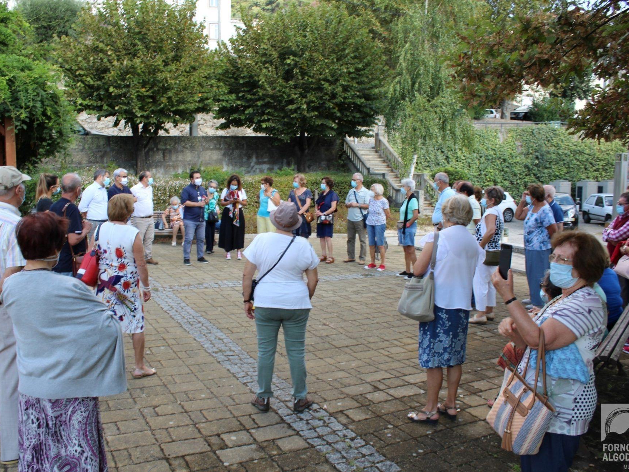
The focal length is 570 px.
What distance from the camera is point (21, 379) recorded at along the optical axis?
2.90 metres

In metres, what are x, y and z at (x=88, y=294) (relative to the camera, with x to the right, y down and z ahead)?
(-1.16, 0.30, 2.91)

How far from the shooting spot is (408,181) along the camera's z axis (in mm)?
9932

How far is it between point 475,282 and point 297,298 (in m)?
3.71

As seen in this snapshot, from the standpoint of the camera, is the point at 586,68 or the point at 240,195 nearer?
the point at 586,68

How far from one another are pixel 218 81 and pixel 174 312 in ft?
51.4

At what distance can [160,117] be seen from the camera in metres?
19.7

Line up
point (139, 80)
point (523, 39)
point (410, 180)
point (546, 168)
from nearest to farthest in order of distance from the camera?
point (523, 39) < point (410, 180) < point (139, 80) < point (546, 168)

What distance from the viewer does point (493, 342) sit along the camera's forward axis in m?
6.78

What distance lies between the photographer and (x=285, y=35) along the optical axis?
21437mm

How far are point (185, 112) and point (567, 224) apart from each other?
1536cm

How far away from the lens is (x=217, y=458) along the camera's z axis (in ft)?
12.9

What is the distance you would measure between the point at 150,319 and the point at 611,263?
5.76 metres

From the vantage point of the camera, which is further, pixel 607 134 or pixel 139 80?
pixel 139 80

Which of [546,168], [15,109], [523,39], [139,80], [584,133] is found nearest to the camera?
[523,39]

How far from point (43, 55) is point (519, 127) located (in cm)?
2496

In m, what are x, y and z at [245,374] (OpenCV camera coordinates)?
(-0.67, 1.34, 5.53)

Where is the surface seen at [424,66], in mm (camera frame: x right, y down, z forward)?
(4072, -6276, 21238)

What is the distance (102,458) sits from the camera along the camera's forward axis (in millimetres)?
3111

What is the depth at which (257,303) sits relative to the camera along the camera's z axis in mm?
4523

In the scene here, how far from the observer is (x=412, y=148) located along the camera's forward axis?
22.2m

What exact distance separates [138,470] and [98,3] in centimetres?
2134

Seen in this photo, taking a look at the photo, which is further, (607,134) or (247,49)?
(247,49)
